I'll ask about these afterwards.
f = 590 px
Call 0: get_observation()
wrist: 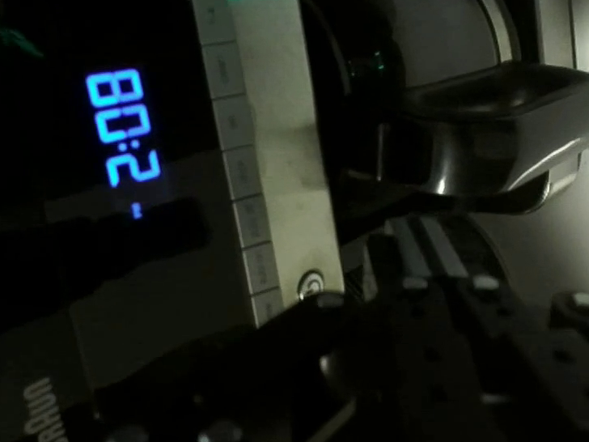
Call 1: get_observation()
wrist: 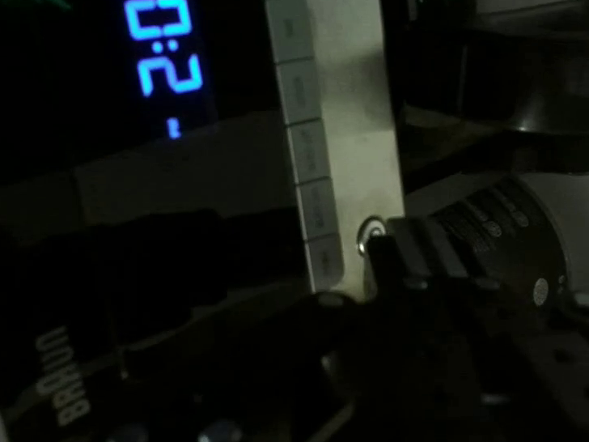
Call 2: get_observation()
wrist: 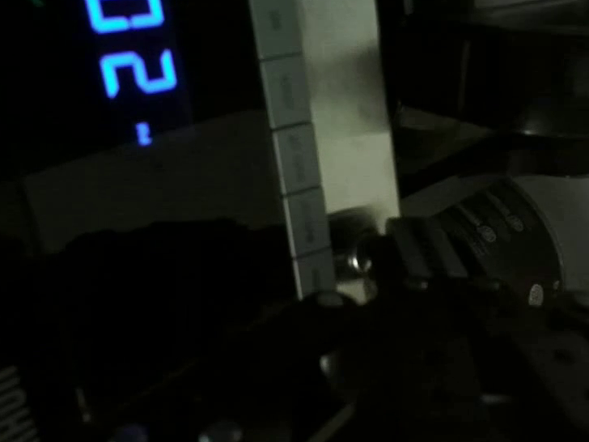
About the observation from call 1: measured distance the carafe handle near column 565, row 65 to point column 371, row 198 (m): 0.075
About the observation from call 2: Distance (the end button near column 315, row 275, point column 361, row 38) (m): 0.065
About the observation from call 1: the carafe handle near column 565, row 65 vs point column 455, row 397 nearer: point column 455, row 397
